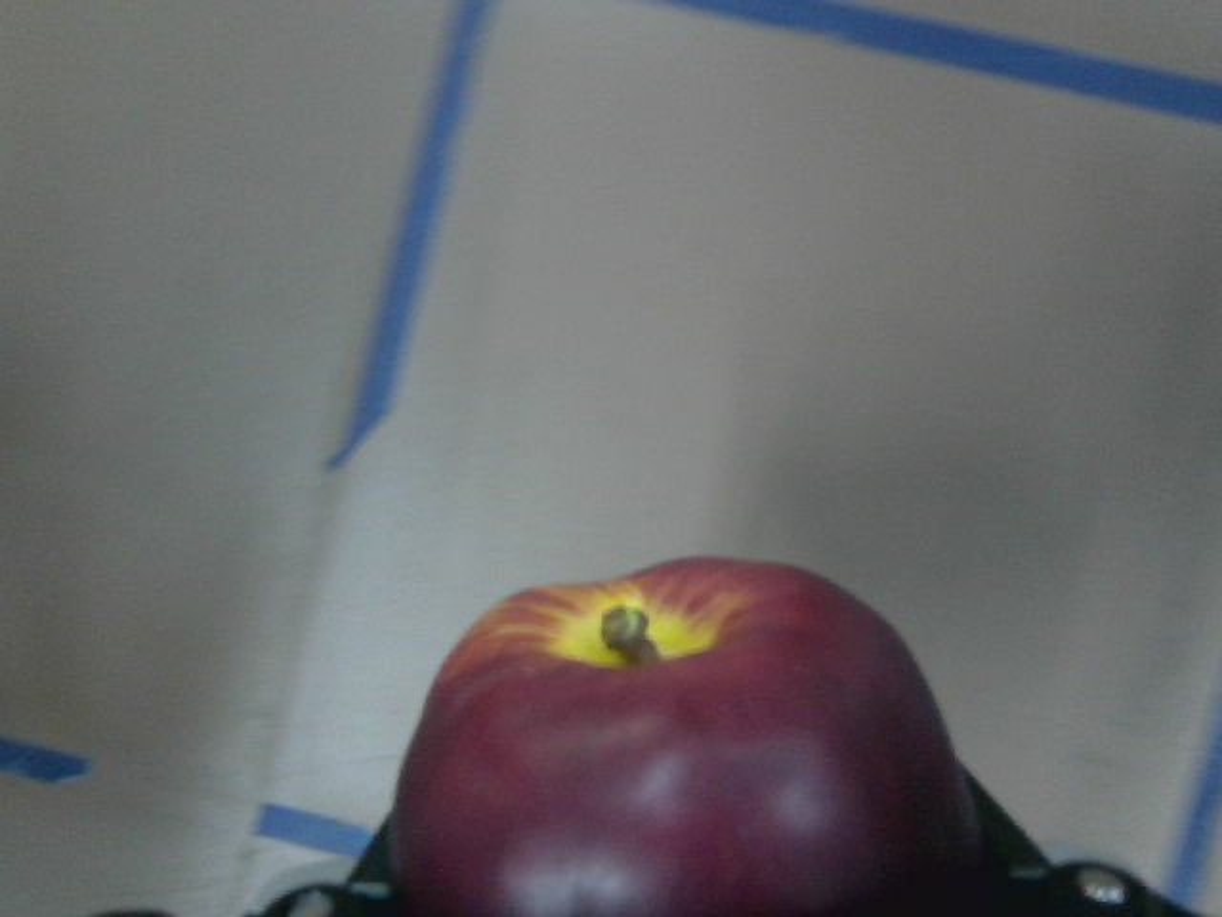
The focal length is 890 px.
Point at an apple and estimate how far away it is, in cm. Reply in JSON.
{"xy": [694, 736], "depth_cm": 10.4}
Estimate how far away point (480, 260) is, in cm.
24.5
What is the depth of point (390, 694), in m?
0.254
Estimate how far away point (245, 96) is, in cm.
24.7
